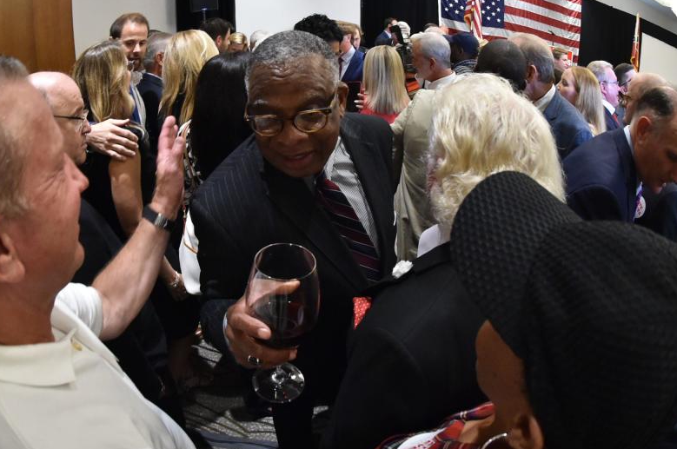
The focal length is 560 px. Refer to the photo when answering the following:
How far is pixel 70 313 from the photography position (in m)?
1.10

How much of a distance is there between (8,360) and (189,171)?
6.02 feet

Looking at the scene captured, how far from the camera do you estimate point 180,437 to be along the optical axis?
1.18m

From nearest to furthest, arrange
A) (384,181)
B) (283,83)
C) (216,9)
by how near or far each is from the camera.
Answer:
(283,83)
(384,181)
(216,9)

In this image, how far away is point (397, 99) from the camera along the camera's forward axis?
3913 mm

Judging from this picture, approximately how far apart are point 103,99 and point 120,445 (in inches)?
75.9

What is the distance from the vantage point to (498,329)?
0.69 metres

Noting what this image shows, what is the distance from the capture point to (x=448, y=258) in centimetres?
121

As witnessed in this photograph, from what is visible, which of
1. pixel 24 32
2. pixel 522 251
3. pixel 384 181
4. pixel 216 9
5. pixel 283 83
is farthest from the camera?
pixel 216 9

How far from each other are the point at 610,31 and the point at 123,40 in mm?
15405

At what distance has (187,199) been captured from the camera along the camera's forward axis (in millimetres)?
2817

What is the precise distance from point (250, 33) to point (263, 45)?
8.57 m

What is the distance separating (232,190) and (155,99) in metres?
2.49

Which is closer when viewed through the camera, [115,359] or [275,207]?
[115,359]

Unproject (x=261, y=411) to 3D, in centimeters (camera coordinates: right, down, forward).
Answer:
(-38, 92, 279)

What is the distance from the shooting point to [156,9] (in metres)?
8.40

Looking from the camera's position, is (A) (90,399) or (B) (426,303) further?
(B) (426,303)

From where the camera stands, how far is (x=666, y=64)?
1730cm

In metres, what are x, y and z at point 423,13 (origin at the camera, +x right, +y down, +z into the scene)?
(1.79, -4.46, 11.86)

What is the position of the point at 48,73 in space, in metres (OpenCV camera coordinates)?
(-0.94, -0.49, 1.77)

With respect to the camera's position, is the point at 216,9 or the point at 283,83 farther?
the point at 216,9

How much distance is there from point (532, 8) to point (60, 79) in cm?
1402

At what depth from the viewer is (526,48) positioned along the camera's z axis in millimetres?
3853
